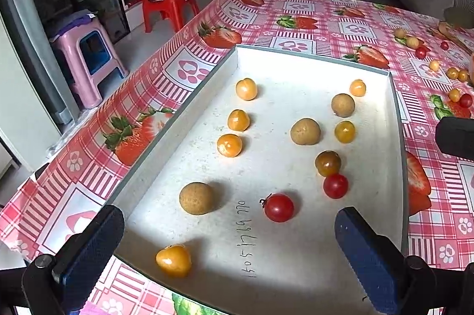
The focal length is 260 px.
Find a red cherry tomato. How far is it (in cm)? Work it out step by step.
Location: (279, 206)
Endpoints: (265, 214), (291, 201)
Span in the image = sqrt((291 - 265)^2 + (214 - 201)^2) = 29 px
Physical span ≈ 2.1 cm
Distance = focal length * physical span / span in the image = 260 * 2.1 / 29 = 18.8 cm
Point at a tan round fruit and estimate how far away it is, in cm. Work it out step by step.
Location: (196, 195)
Endpoints: (179, 198), (214, 198)
Span in the image = 214 - 179 = 35 px
Physical span ≈ 2.6 cm
Distance = focal length * physical span / span in the image = 260 * 2.6 / 35 = 19.3 cm
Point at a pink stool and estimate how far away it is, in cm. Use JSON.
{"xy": [89, 67], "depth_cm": 130.1}
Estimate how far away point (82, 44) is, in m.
1.218
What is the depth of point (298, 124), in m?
0.227
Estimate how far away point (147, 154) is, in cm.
20.8
